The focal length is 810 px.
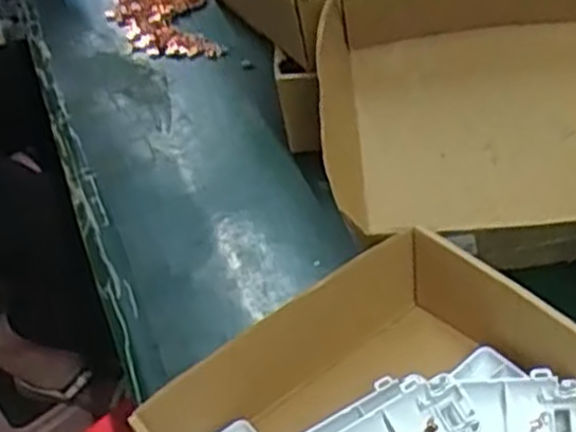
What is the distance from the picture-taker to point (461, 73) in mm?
614

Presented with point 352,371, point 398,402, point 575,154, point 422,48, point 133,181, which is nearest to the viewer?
point 398,402

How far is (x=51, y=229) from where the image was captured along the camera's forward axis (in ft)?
3.625

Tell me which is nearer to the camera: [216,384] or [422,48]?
[216,384]

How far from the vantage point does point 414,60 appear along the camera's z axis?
619 mm

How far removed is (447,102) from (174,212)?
231mm

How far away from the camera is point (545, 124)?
22.86 inches

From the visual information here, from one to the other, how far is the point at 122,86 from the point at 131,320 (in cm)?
29.6

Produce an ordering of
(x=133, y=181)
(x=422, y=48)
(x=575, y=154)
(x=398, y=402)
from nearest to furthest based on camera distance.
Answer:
1. (x=398, y=402)
2. (x=575, y=154)
3. (x=422, y=48)
4. (x=133, y=181)

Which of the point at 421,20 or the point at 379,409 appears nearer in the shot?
the point at 379,409

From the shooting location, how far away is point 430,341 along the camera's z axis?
1.774ft

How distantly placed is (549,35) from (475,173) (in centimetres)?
13.0

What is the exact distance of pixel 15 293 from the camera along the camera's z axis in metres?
1.158

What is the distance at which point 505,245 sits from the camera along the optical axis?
1.673 feet

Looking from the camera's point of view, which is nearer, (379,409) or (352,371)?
(379,409)

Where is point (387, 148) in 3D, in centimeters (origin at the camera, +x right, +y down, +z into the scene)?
(7.3, -4.8, 59.1)

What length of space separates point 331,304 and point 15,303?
0.810 meters

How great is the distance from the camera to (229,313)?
0.562 meters

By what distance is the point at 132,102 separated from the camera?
0.787 m

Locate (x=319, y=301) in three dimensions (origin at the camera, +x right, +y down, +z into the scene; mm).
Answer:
(19, 51, 473)

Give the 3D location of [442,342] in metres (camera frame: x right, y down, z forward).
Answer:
(0.107, 0.088, 0.546)

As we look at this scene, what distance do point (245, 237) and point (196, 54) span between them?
0.278 meters

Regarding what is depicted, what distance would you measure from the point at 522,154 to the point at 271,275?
0.200 meters
